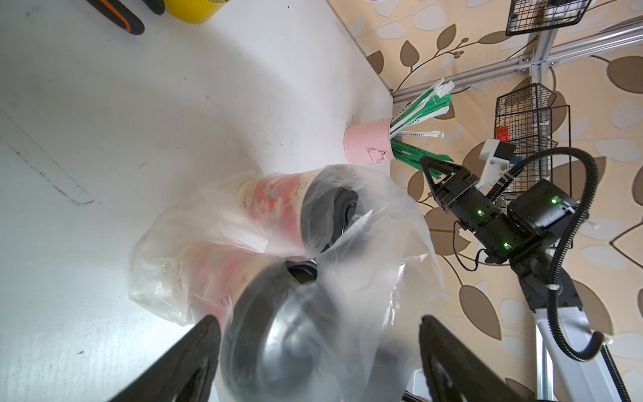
I'm wondering how far the surface at [205, 85] is from the surface at [369, 118]. [cm]
=> 49.7 centimeters
Tell me how far it is between the surface at [167, 145] and the surface at [117, 117]. [cm]
=> 4.5 centimeters
distance camera the surface at [167, 145]
[cm]
=> 24.3 centimeters
What distance separates the surface at [570, 370] from the camera, in cm?
=> 31.9 centimeters
Assess if the surface at [117, 117] is at a larger distance from the camera than the surface at [485, 36].
=> no
